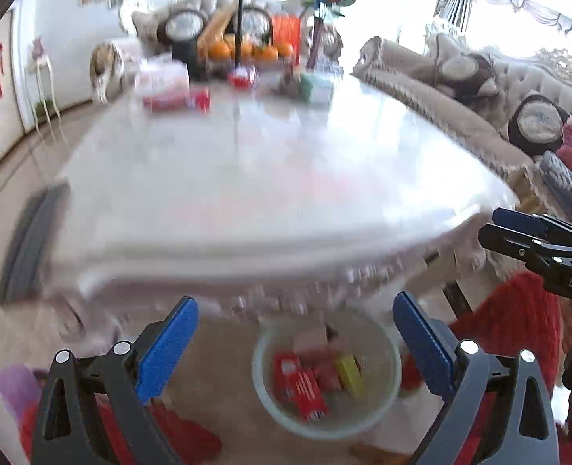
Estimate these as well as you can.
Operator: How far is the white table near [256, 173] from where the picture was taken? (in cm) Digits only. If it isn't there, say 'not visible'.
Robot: 23.3
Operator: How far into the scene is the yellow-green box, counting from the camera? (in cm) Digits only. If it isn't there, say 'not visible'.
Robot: 38.4
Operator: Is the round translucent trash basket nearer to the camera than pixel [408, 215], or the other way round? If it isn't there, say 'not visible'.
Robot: pixel [408, 215]
